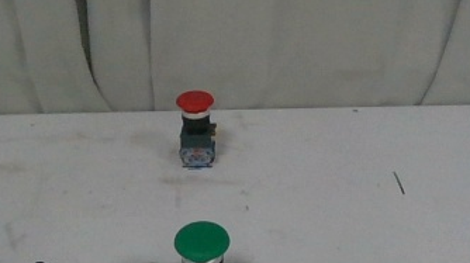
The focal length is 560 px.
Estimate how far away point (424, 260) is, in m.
0.47
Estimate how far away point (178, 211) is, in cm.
53.9
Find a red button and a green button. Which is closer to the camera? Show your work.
Red button: at (194, 100), depth ≈ 57.3 cm
Green button: at (201, 241), depth ≈ 38.4 cm
Compare the depths: 38.4 < 57.3
Closer: green button
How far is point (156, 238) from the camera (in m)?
0.51
